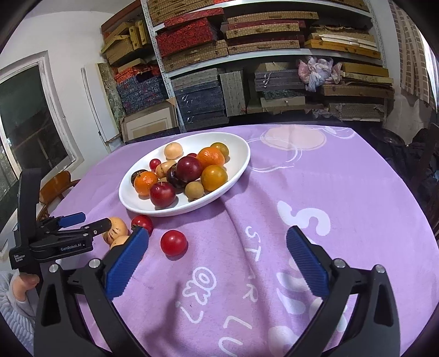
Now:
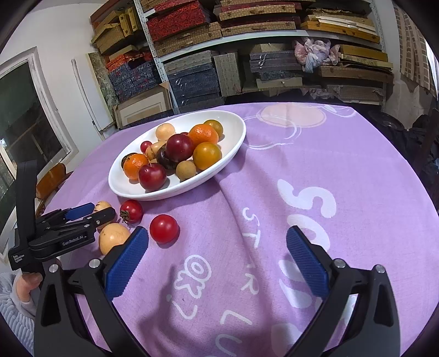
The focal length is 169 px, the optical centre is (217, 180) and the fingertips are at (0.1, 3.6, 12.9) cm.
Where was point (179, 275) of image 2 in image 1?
[187, 284]
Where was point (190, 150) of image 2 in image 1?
[199, 172]
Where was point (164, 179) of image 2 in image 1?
[173, 197]
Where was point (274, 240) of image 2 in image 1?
[273, 255]
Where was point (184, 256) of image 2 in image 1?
[192, 267]
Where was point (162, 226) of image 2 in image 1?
[172, 241]
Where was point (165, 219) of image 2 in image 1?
[176, 234]
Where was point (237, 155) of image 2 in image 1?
[241, 178]
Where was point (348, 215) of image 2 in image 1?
[341, 234]
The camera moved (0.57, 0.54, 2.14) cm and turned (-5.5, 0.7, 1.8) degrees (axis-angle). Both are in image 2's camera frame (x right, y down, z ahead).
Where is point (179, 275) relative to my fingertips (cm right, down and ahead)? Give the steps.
Match in image 1: (187, 284)
Lens distortion: too large to triangulate
Estimated depth ≈ 13.4 cm
Right of the camera ≈ -3.5 cm
Down from the camera ≈ 8.7 cm
Offset = (right, down, depth) − fingertips = (-3.5, 8.7, 13.4) − (0.1, 3.6, 12.9) = (-3.6, 5.1, 0.5) cm
Between the fingers? no
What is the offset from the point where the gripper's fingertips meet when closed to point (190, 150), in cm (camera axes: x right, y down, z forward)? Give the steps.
Match in image 1: (199, 172)
Lens distortion: small
Without the rotation = (199, 172) rotated by (5.5, -0.7, -1.8) degrees = (196, 156)
Disparity in x = 196 − 190 = 6 px, too small to triangulate
Estimated depth ≈ 22.1 cm
Right of the camera = (x − centre x) × depth / focal length = (190 − 217) × 22.1 / 169 = -3.5 cm
Down from the camera = (y − centre y) × depth / focal length = (150 − 180) × 22.1 / 169 = -3.9 cm
Offset = (right, down, depth) − fingertips = (-3.5, -3.9, 22.1) − (0.1, 3.6, 12.9) = (-3.6, -7.5, 9.2) cm
Between the fingers? no
